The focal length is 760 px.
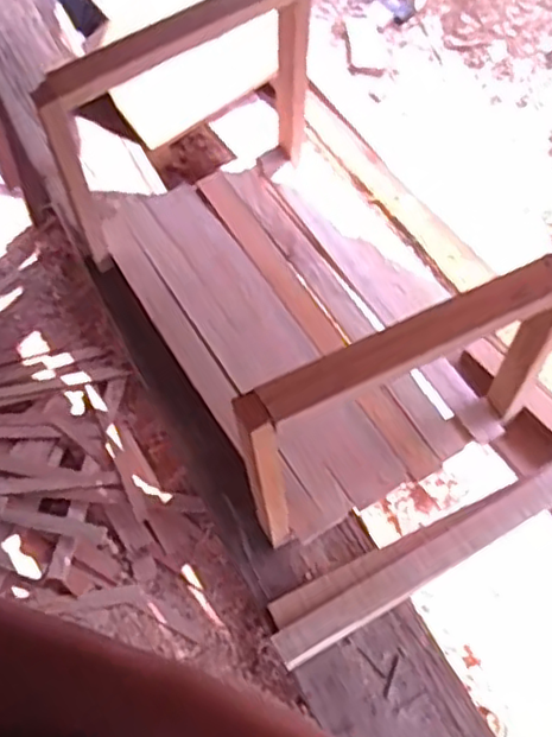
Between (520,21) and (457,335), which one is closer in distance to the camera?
(457,335)

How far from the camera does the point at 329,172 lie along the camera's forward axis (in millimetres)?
1124

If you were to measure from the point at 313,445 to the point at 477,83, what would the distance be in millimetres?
2108

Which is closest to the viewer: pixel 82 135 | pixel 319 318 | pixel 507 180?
pixel 319 318

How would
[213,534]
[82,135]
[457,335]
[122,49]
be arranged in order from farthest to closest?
[213,534]
[82,135]
[122,49]
[457,335]

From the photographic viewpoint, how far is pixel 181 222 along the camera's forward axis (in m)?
1.03

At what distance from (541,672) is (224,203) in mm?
893

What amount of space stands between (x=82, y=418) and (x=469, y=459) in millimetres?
810

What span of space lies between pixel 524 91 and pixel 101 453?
6.153 feet

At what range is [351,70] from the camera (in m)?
2.63

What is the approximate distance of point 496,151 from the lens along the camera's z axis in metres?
2.54

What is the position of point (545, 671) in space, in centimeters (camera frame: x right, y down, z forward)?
(44.0, 49.5, 121.6)

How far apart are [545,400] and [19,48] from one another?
948 millimetres

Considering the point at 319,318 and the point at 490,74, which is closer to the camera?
the point at 319,318

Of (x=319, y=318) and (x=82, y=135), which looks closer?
(x=319, y=318)

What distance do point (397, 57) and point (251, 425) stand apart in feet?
7.68

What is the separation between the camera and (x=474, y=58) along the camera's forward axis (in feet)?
8.50

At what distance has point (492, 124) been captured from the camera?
2554mm

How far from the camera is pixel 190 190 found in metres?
1.05

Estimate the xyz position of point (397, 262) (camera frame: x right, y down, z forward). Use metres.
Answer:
(0.164, -0.143, 1.047)

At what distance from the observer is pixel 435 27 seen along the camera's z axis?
2.63 metres

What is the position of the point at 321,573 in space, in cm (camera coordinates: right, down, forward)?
(5.0, 22.8, 82.9)

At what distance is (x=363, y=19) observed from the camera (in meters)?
2.66
